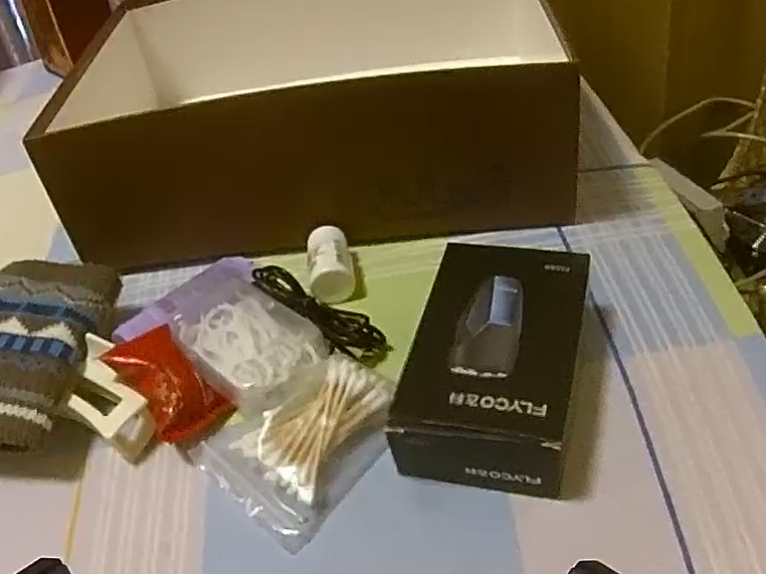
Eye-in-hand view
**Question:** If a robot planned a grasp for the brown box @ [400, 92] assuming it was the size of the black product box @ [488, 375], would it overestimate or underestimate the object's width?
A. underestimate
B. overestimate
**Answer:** A.

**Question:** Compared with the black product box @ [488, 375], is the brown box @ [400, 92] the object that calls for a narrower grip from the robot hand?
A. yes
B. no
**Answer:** B.

